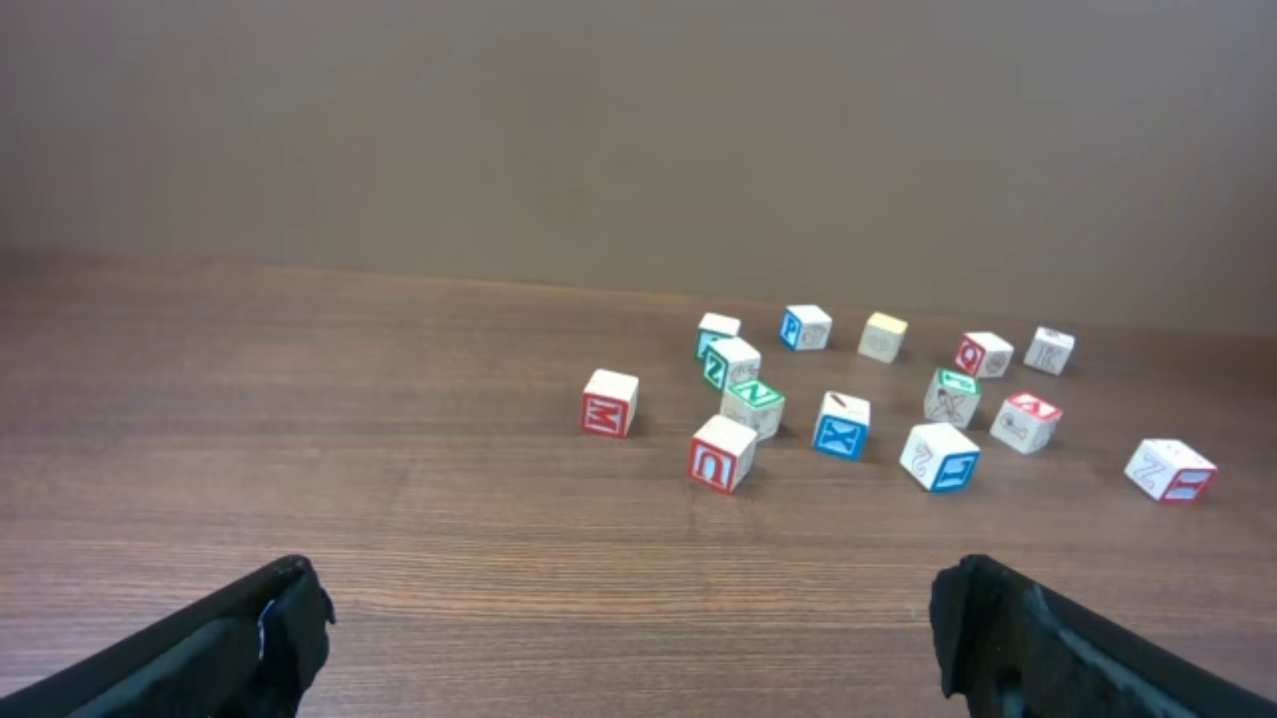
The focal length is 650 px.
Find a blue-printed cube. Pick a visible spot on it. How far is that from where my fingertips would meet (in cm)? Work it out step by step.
Where the fingertips would meet: pixel (632, 589), depth ≈ 9.5 cm
Blue-printed cube: pixel (841, 437), depth ≈ 42.2 cm
Forward = object depth − fingertip depth = 42.2 − 9.5 = 32.7 cm
Right of the fingertips ≈ 13.3 cm
Down from the fingertips ≈ 1.7 cm
Distance = √(forward² + right² + down²) = √(32.7² + 13.3² + 1.7²) = 35.3 cm
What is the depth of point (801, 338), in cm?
55.0
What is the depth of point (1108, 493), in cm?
42.4
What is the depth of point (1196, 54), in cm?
55.6
